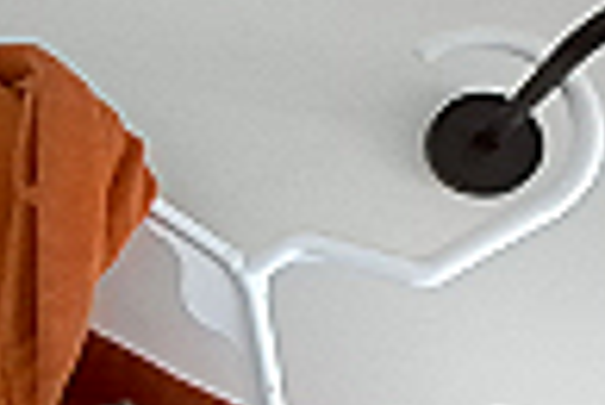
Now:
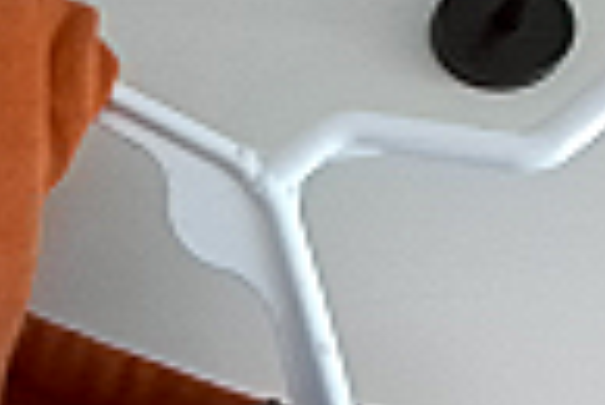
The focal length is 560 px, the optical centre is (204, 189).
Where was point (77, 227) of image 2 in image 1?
[124, 265]
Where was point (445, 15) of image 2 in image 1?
[438, 130]
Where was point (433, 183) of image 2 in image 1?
[409, 267]
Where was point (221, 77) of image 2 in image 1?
[250, 157]
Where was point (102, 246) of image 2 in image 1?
[142, 283]
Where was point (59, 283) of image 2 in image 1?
[106, 308]
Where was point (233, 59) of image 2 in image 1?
[262, 143]
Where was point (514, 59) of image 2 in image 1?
[492, 170]
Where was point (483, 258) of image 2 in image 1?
[440, 333]
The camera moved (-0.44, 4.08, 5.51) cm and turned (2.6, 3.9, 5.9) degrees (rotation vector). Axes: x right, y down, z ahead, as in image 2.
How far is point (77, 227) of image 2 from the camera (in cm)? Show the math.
Same point in image 1: (124, 265)
Lens distortion: small
With the camera's turn undone = (124, 265) rotated by (-2.6, -3.9, -5.9) degrees = (94, 302)
Parallax in y = 302 − 227 = 75 px
Pixels from centre = 302 − 189 = 113 px
Depth = (focal length × move down − pixels from centre × move ahead) / parallax = (560 × 4.08 − 113 × 5.51) / 75 = (2284.8 − 622.63) / 75 = 1662.17 / 75 = 22.2 cm
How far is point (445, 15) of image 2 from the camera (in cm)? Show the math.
Same point in image 1: (438, 130)
Lens distortion: small
With the camera's turn undone = (438, 130) rotated by (-2.6, -3.9, -5.9) degrees = (388, 136)
Parallax in y = 136 − 15 = 121 px
Pixels from centre = 136 − 189 = -53 px
Depth = (focal length × move down − pixels from centre × move ahead) / parallax = (560 × 4.08 − (-53) × 5.51) / 121 = (2284.8 − (-292.03)) / 121 = 2576.83 / 121 = 21.3 cm
